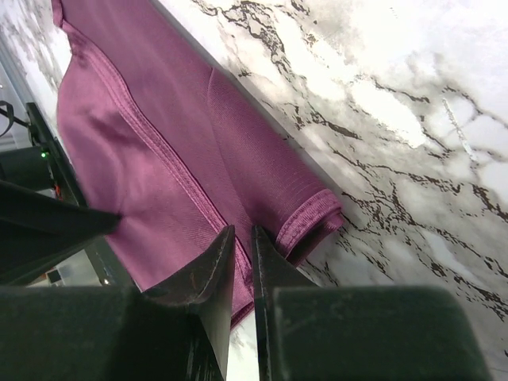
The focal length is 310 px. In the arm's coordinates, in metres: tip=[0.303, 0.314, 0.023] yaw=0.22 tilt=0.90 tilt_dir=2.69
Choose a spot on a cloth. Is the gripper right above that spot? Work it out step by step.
Cloth: at (171, 152)
Spot straight below the gripper: (251, 229)
Offset right in the image ≈ -0.065 m
Offset up in the image ≈ 0.028 m
Image right, in the arm's axes = (cos(yaw), sin(yaw)) = (cos(0.22), sin(0.22)) = (0.976, 0.218)
Image up, in the arm's axes = (-sin(yaw), cos(yaw)) = (-0.218, 0.976)
Move = offset right × image right + offset up × image up = -0.065 × (0.976, 0.218) + 0.028 × (-0.218, 0.976) = (-0.070, 0.013) m
New position = tip + move = (0.303, 0.314) + (-0.070, 0.013) = (0.233, 0.327) m
Length of the move = √((-0.070)² + 0.013²) = 0.071 m
Lined up (within 0.02 m)? 0.071 ≥ 0.02, so no
